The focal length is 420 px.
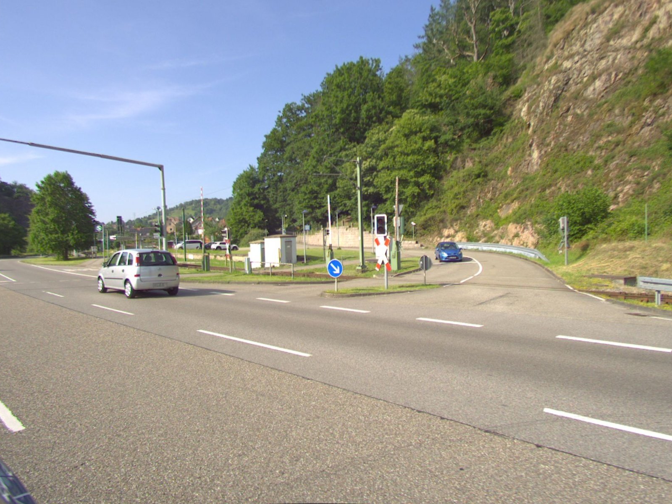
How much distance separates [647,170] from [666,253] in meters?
13.7

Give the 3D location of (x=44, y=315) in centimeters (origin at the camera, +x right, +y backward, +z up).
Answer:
(-642, -899, -135)

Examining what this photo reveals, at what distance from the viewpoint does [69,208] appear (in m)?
71.2

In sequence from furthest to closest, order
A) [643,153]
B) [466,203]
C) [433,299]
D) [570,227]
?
[466,203] > [643,153] > [570,227] > [433,299]

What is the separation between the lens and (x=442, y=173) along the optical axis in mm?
54794

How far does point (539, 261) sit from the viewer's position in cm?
2798

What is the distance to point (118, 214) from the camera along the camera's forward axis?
5927 cm

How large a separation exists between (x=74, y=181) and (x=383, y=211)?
55.9 metres

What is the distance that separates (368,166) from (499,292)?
148 feet

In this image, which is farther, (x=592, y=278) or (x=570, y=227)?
(x=570, y=227)

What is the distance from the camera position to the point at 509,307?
36.5 ft

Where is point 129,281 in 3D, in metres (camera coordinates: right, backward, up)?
(-6.67, -13.30, -0.92)

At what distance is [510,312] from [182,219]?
2141 inches

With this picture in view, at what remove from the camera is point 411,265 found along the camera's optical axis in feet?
92.4

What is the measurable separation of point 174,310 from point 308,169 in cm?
6128

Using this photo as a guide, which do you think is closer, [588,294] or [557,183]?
[588,294]

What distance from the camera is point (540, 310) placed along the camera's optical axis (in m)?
10.6

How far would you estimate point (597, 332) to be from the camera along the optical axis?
7.77 meters

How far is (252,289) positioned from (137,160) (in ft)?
33.8

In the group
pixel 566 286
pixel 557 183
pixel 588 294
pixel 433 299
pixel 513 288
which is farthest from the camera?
pixel 557 183

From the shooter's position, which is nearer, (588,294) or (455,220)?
(588,294)

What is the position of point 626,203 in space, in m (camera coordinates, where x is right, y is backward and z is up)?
(20.43, -30.34, 3.35)

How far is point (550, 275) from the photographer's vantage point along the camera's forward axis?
21392 mm
